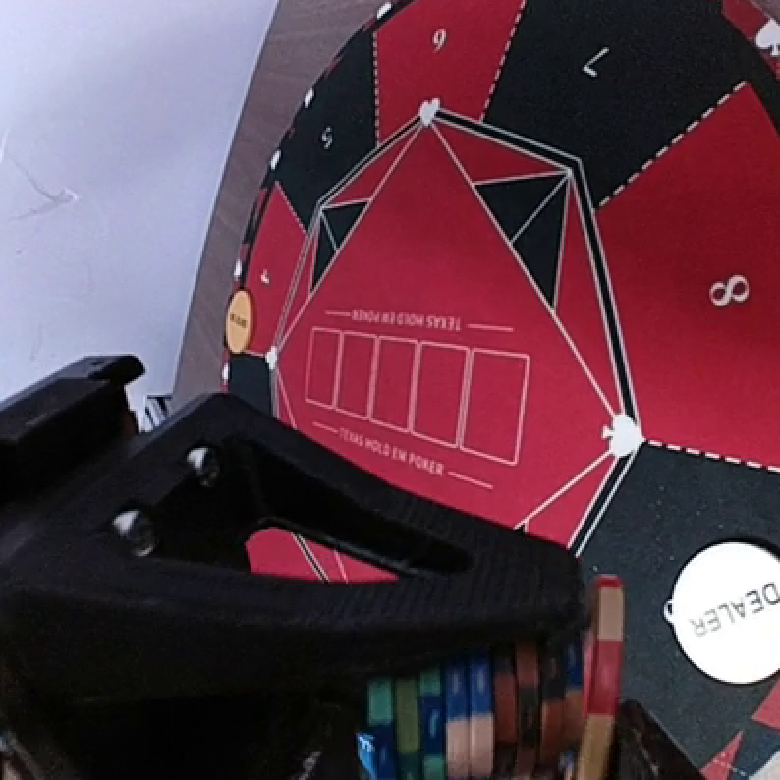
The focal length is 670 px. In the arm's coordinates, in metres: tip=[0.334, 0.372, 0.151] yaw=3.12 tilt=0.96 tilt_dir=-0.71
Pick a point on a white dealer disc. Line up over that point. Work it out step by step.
White dealer disc: pixel (737, 608)
Where the gripper would land: (475, 735)
Offset right in the picture: about -0.022 m (measured in the arm's xy plane; from this camera angle, the point appears right of the landing spot)
Offset up in the picture: about -0.007 m (measured in the arm's xy plane; from this camera angle, the point appears above the landing spot)
Picture right, in the arm's axes = (cos(yaw), sin(yaw)) = (cos(3.12), sin(3.12)) = (-1.000, 0.022)
Picture up, in the arm's axes = (-sin(yaw), cos(yaw)) = (-0.022, -1.000)
Move = offset right * picture right + offset up * picture up = -0.022 * (-1.000, 0.022) + (-0.007) * (-0.022, -1.000) = (0.022, 0.007) m
Target = tip + move = (0.334, 0.372) + (0.022, 0.007) = (0.356, 0.379) m
Distance to move = sqrt(0.022^2 + 0.007^2) = 0.023 m
Lined up before the move (within 0.02 m)? 0.023 >= 0.02, so no
